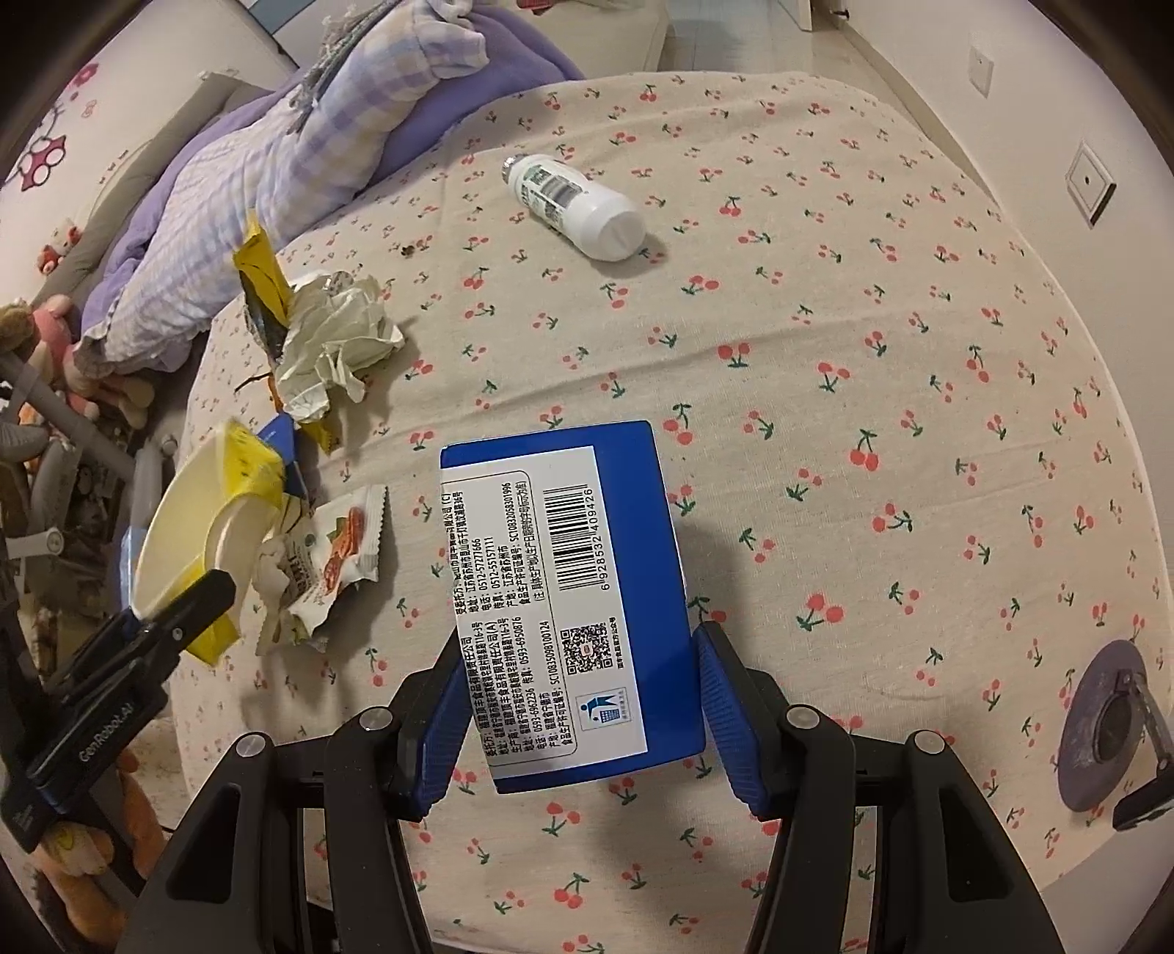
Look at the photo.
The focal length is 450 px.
The width across the blue box @ (564, 561) works out to 55 mm.
The floral cloth @ (902, 465) has a depth from the camera of 149 mm.
Looking through the camera, the blue box @ (564, 561) is about 106 mm away.
